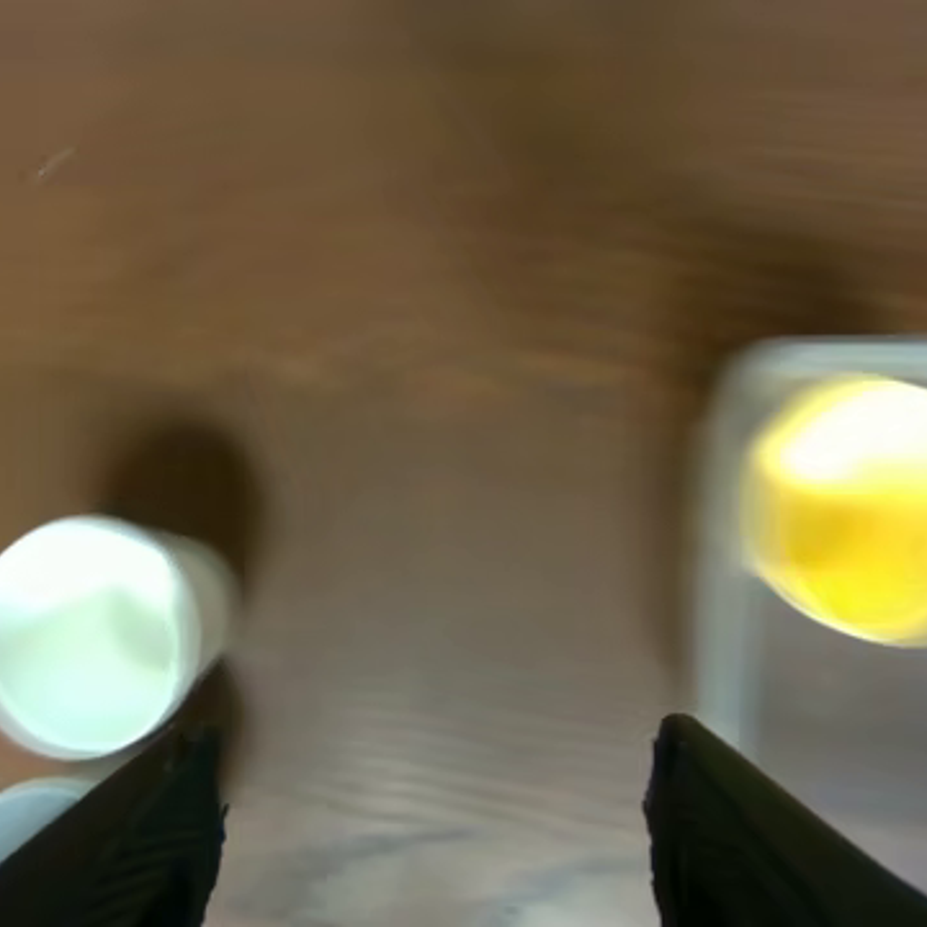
The arm's lateral step to align the jaws with the yellow cup at pixel (x=887, y=490) is 155 mm to the right.
In the photo, the white cup at pixel (x=96, y=627) is found to the left of the gripper.
The approach-axis offset between the TCP and the white cup at pixel (x=96, y=627) is 210 mm.
The axial distance from the jaws to the yellow cup at pixel (x=887, y=490) is 171 mm.
